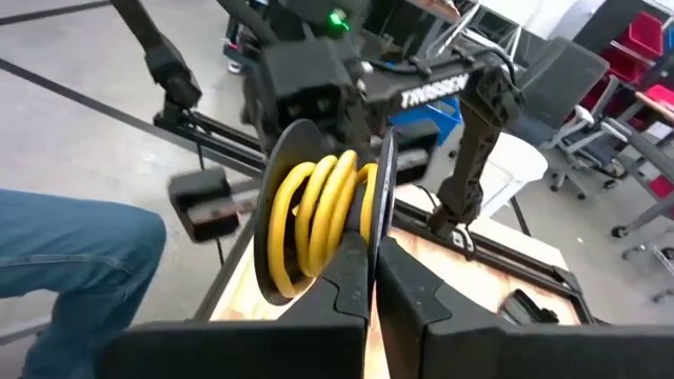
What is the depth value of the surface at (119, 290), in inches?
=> 22.7 inches
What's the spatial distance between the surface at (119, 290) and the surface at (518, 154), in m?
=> 1.870 meters
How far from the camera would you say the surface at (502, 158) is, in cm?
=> 172.1 centimeters
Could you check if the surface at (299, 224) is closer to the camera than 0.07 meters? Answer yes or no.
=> no
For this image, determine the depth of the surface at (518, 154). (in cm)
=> 182.5 centimeters
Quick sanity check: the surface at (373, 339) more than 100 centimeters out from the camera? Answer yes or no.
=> no
